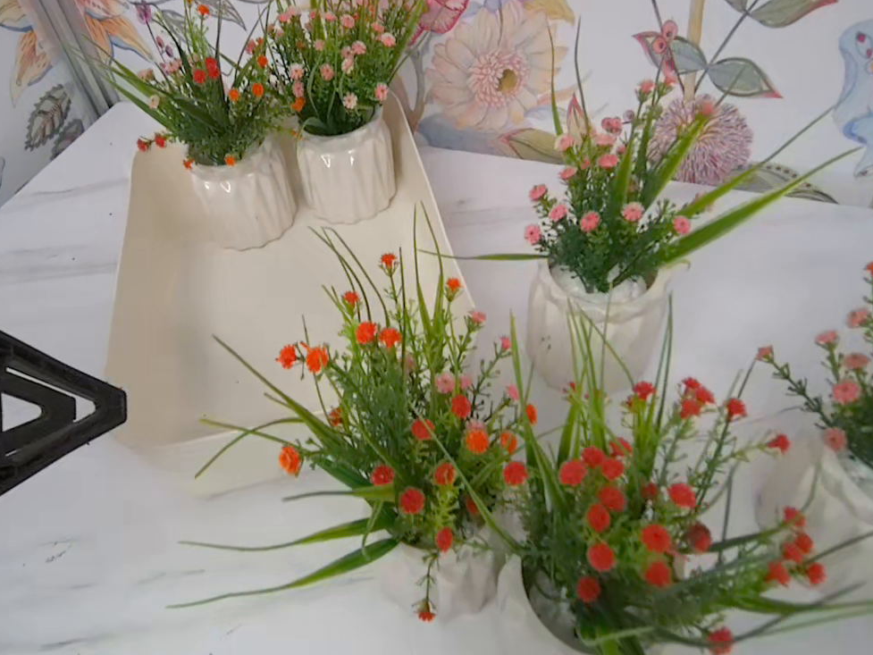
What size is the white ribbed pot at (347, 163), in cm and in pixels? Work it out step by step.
Real span ≈ 8.5 cm
Opposite edges: (302, 183), (393, 158)
Apparent span = √((393 - 302)² + (183 - 158)²) = 94 px
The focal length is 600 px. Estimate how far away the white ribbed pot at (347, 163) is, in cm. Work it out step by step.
Depth = focal length · real span / apparent span = 600 · 8.5 / 94 = 54.3 cm
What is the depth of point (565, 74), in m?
0.537
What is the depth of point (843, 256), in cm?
47.6
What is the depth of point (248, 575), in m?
0.399
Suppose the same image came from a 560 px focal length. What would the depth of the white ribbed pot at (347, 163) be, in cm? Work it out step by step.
Depth = focal length · real span / apparent span = 560 · 8.5 / 94 = 50.6 cm
